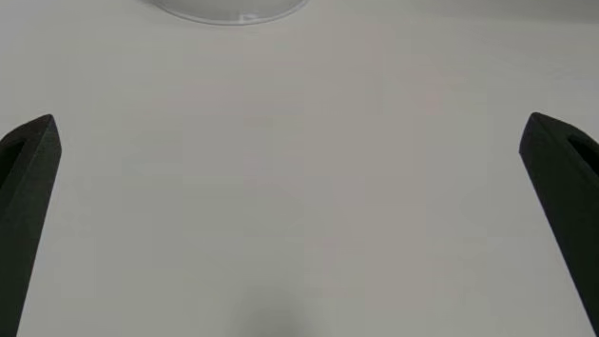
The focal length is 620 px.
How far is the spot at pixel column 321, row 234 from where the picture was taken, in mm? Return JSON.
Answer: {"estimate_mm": 234}
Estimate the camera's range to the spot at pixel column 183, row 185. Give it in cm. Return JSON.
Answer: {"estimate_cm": 24.7}
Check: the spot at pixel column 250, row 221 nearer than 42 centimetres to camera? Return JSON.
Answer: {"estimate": true}
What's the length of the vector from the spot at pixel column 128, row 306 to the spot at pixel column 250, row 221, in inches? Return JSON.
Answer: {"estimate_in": 2.2}
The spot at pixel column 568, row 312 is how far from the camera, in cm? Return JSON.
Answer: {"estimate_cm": 21.7}
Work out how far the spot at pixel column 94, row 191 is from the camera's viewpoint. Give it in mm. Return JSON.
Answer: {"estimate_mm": 241}
